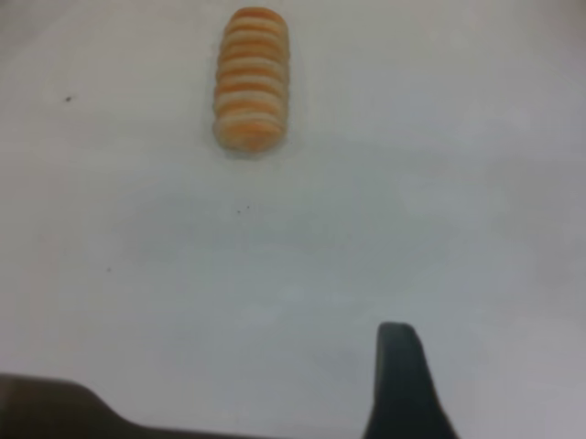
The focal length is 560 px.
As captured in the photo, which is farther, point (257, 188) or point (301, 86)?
point (301, 86)

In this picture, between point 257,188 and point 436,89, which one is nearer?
point 257,188

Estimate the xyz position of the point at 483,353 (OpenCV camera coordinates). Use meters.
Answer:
(0.146, 0.097, 0.420)

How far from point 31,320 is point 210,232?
0.481ft

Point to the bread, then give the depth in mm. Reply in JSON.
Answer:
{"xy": [252, 80], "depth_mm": 470}

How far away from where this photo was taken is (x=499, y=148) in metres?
0.499

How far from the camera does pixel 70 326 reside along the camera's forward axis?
0.416 meters

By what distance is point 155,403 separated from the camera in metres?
0.396

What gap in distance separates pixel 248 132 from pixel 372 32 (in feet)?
0.615

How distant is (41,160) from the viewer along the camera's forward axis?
0.475 m

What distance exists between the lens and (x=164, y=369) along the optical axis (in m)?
0.406

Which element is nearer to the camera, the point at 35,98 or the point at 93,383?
the point at 93,383

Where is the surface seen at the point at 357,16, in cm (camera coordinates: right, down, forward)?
(6.9, -20.8, 56.0)

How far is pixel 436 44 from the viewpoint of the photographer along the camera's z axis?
1.798 ft

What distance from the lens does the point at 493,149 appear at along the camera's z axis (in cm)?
49.9

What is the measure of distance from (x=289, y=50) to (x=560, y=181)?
27.3 centimetres

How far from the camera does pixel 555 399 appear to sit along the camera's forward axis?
408 millimetres

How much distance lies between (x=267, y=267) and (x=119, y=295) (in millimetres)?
115
